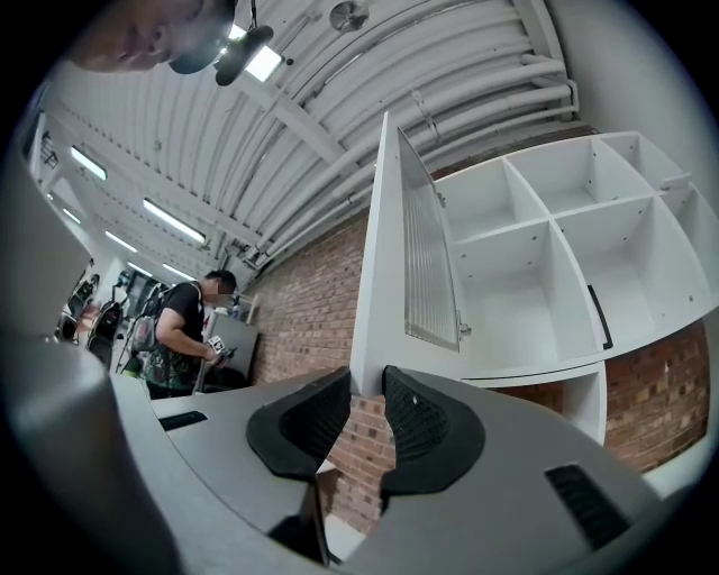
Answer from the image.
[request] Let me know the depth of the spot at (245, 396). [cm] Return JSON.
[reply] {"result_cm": 6}
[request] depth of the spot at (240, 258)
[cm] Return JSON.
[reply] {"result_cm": 262}
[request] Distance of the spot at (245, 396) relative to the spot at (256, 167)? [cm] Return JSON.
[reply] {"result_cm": 229}
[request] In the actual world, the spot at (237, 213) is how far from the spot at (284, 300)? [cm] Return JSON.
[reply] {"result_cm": 168}
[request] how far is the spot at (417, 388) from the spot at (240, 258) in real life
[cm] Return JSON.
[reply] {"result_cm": 343}
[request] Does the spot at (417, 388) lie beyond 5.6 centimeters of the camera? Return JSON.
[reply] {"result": true}
